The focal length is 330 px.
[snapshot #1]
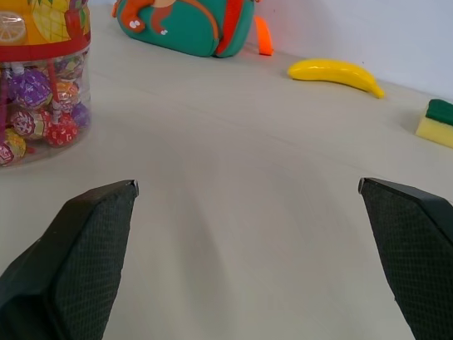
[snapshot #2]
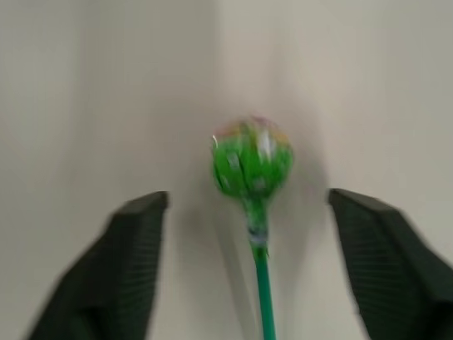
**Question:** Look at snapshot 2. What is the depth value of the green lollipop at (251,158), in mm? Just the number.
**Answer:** 94

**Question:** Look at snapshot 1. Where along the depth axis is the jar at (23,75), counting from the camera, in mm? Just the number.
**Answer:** 213

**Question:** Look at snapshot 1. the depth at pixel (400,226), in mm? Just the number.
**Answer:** 79

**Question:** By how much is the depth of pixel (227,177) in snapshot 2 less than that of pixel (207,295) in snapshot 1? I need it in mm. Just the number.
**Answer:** 75

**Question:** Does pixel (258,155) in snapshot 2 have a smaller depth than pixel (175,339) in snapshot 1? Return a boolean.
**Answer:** true

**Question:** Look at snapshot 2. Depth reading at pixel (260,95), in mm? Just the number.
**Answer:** 115

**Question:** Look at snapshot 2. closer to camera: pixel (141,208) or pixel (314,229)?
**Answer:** pixel (141,208)

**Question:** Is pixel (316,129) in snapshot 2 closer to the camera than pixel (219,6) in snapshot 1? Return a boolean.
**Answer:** true

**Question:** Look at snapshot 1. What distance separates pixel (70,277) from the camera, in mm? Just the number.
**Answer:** 61

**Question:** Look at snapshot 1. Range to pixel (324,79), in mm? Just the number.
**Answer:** 547

